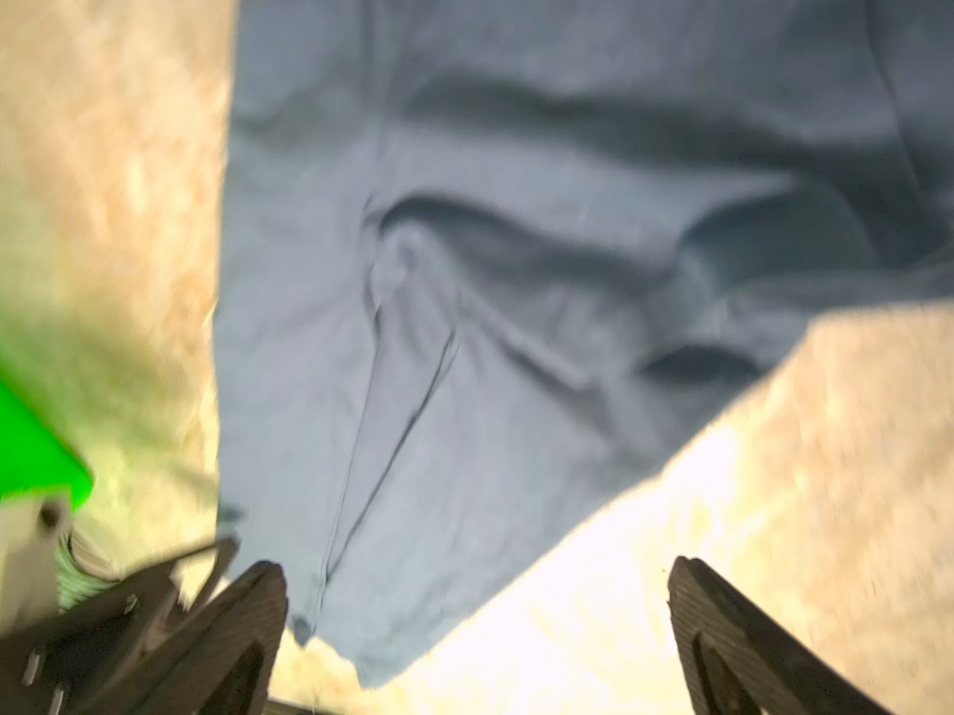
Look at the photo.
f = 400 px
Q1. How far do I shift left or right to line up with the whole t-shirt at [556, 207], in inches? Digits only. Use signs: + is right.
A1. 1.3

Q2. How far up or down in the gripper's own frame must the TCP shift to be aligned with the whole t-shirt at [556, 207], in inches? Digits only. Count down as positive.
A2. -2.6

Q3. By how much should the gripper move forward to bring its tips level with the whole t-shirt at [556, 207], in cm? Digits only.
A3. 10.0

